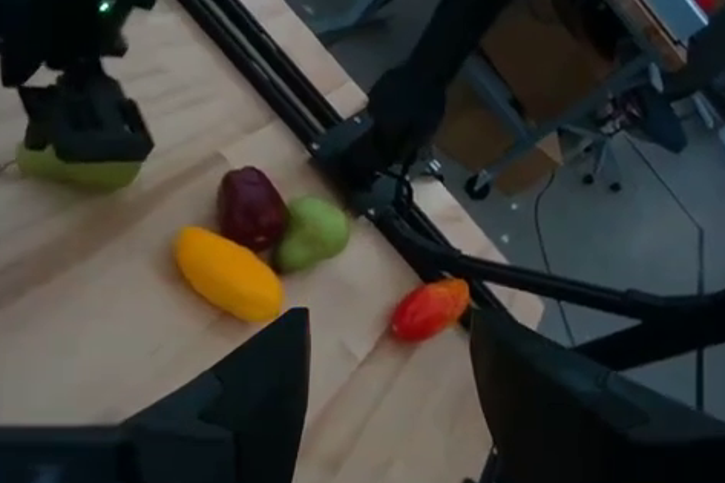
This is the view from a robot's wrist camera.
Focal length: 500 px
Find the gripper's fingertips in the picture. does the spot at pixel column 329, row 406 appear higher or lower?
The spot at pixel column 329, row 406 is lower in the picture.
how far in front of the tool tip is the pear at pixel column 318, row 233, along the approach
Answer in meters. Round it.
Looks like 0.39 meters.
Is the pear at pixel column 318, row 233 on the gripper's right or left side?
From what I can see, left.
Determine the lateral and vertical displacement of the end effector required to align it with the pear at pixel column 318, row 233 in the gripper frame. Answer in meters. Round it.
The gripper should go 0.04 meters left and 0.11 meters down.
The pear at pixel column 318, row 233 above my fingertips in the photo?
Yes.
